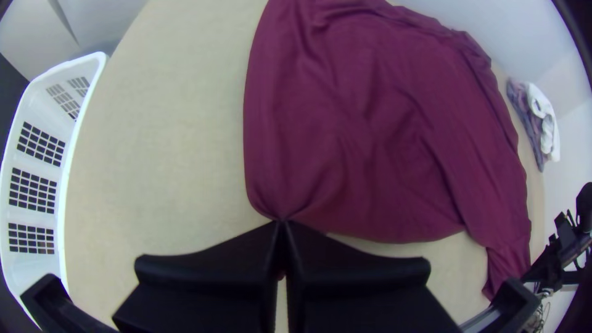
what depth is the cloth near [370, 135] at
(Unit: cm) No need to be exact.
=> around 21 cm
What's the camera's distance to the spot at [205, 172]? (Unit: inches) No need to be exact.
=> around 8 in
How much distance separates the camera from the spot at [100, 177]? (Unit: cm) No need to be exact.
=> around 19 cm
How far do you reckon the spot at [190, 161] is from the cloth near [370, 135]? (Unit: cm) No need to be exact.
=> around 19 cm
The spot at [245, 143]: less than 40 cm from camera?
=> yes
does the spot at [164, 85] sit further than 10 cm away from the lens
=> yes
